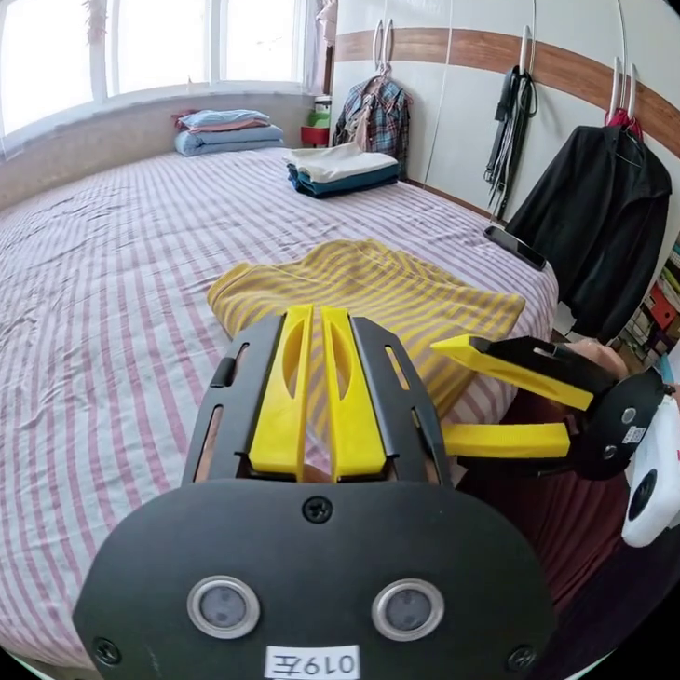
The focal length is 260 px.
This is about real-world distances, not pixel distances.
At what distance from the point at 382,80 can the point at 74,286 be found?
2047mm

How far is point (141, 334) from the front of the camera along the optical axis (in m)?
0.34

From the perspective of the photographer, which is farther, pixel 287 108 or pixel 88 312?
pixel 287 108

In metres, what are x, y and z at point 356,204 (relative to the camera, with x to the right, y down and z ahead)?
(0.059, -0.422, 0.750)

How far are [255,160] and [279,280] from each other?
3.549 ft

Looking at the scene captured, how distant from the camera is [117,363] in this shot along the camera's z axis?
0.966ft

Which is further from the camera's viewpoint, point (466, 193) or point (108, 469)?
point (466, 193)

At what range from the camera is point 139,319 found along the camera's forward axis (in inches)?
13.85

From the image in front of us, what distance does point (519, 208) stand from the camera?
43.23 inches

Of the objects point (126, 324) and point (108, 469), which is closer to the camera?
point (108, 469)

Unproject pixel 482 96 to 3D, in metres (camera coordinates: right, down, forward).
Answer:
(0.875, -1.322, 0.947)

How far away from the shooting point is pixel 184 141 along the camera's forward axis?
1094mm

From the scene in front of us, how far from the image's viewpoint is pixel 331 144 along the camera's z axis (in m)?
1.81

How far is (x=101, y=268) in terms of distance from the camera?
42.2 centimetres

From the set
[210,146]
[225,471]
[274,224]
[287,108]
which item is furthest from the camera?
[287,108]

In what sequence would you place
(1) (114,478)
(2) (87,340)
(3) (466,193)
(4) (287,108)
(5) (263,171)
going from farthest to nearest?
(4) (287,108)
(3) (466,193)
(5) (263,171)
(2) (87,340)
(1) (114,478)

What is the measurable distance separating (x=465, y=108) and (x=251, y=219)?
1.50 metres

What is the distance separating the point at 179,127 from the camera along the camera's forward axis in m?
1.20

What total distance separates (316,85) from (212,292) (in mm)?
2752

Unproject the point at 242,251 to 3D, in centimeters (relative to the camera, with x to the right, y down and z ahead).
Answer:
(-21.0, -18.9, 51.7)

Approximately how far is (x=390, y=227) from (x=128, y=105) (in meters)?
2.05

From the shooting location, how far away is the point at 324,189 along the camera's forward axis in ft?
2.48

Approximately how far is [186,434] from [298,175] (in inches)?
34.50
